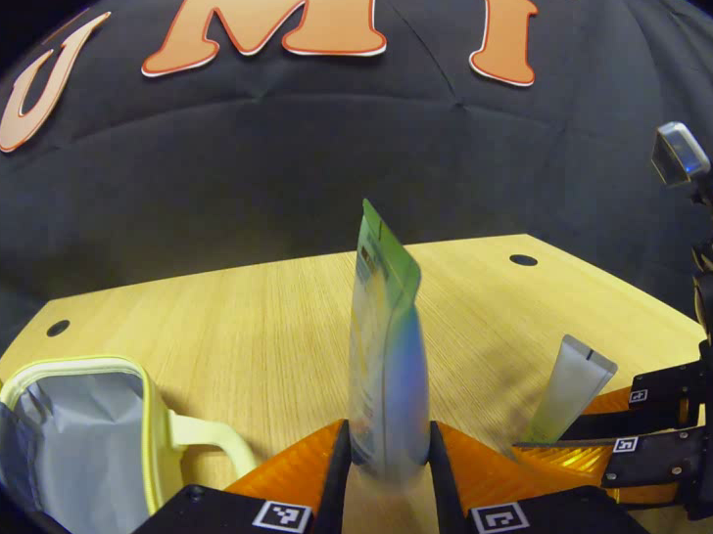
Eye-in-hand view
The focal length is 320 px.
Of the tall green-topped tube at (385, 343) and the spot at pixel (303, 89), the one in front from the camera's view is the tall green-topped tube at (385, 343).
